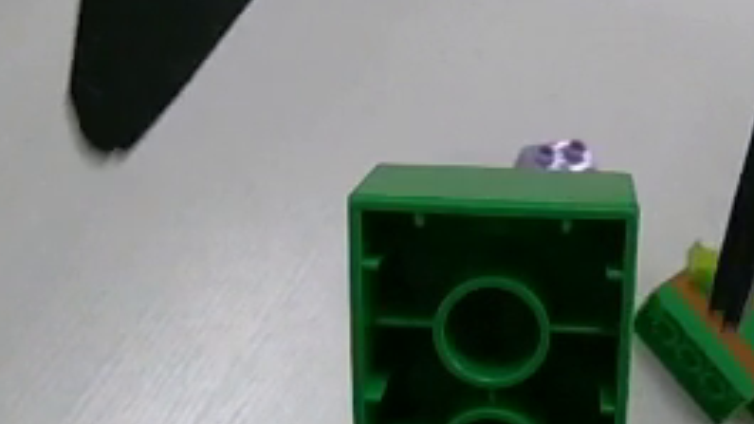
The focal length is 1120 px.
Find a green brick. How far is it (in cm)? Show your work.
Position in the image: (496, 274)
Endpoints: (355, 368), (628, 380)
Size in pixels = sqrt((628 - 355)^2 + (380 - 368)^2) = 273 px
Actual size ≈ 3.3 cm
Depth = focal length * actual size / size in pixels = 1120 * 3.3 / 273 = 13.5 cm
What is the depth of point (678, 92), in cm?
59.1
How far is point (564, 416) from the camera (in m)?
0.139
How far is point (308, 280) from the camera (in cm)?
47.6
